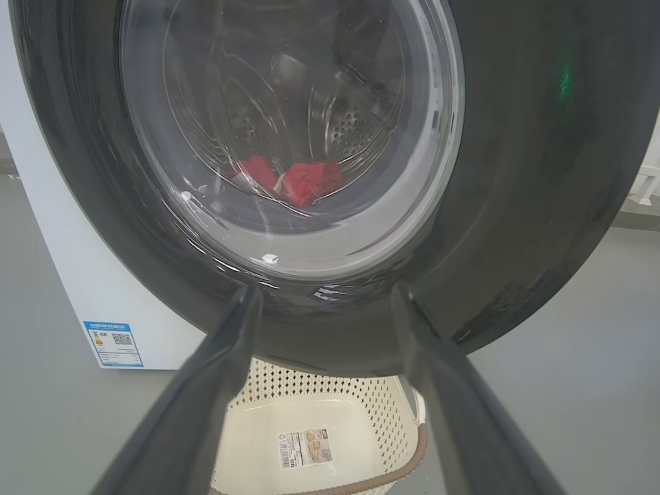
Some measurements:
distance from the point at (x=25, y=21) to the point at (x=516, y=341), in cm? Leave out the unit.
88.3

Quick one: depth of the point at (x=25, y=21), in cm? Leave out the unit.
23.7

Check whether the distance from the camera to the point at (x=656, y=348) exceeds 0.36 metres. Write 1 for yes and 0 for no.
1

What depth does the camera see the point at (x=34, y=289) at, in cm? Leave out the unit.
68.7

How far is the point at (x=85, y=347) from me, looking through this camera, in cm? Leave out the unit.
60.3

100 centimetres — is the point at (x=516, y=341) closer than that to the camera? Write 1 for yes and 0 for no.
1

